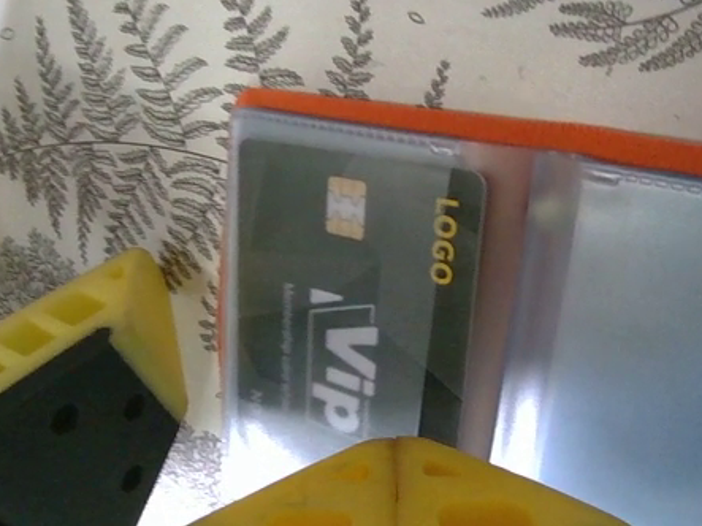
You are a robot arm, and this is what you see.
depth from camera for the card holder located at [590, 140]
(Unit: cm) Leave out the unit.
9.9
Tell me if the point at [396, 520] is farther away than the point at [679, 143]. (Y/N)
N
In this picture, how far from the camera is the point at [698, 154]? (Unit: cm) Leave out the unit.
9.0
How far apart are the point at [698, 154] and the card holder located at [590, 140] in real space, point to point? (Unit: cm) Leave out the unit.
1.6
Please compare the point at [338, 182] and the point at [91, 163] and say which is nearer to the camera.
point at [338, 182]
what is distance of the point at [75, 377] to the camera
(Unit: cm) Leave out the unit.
12.0
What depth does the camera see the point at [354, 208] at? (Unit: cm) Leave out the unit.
11.4
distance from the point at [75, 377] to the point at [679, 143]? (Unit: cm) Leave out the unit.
11.3
